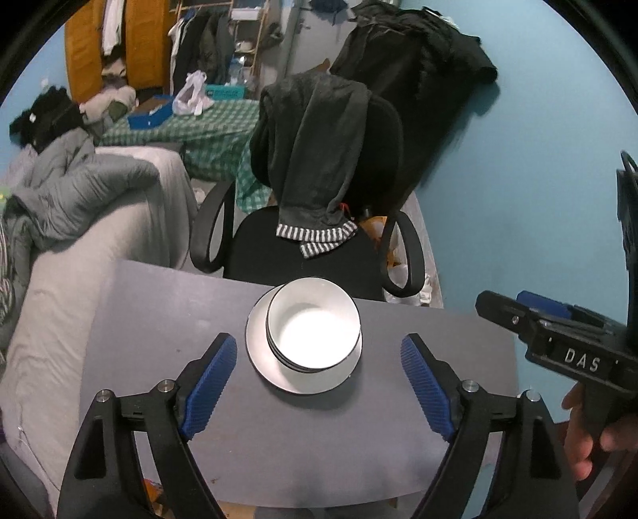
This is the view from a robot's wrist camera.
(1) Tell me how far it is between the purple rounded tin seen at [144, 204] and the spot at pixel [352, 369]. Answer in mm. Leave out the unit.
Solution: Can't see any purple rounded tin.
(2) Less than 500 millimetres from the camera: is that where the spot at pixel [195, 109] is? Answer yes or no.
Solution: No.
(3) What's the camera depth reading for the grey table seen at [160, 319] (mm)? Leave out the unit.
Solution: 345
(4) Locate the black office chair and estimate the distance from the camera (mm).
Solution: [319, 267], 738 millimetres
